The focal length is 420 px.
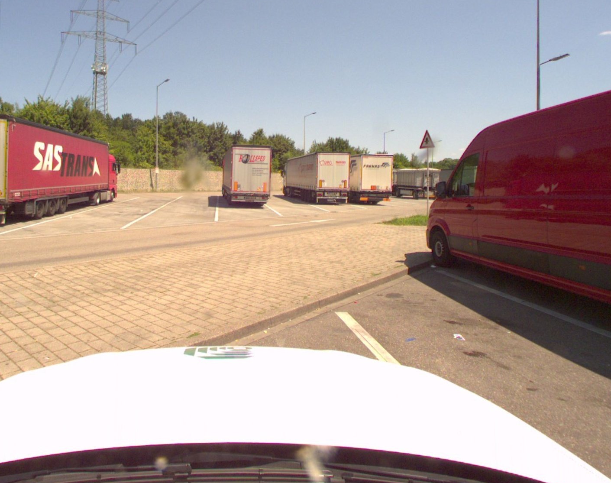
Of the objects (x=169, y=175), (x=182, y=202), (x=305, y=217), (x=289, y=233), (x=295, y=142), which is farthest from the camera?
(x=295, y=142)

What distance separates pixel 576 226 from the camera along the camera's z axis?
5.48m

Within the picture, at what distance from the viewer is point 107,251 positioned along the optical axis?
9.09 meters

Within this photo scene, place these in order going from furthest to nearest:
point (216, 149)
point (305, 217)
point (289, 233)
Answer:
point (216, 149) → point (305, 217) → point (289, 233)

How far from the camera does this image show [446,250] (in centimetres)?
868

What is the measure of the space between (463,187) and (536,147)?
7.37 ft

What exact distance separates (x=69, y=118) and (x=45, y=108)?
2615 millimetres

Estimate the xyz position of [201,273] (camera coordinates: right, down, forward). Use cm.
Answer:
(-175, 53, 679)

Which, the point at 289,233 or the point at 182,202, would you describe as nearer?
the point at 289,233

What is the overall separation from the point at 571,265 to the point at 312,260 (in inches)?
157

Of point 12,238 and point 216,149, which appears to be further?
point 216,149

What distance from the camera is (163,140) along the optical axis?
165ft

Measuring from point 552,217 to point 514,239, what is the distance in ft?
2.52

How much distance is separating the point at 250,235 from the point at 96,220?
8.13 metres

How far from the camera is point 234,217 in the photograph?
20.5m

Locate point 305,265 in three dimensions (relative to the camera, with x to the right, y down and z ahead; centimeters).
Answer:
(-8, 41, 776)

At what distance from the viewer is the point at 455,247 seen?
27.2 feet

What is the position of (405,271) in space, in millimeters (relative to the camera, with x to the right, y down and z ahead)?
(1640, 483, 8098)

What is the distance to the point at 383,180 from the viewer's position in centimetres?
3463

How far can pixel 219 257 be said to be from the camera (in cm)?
815

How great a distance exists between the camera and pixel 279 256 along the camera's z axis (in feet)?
28.2

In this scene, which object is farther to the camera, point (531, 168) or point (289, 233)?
point (289, 233)

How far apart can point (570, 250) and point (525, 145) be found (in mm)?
1586
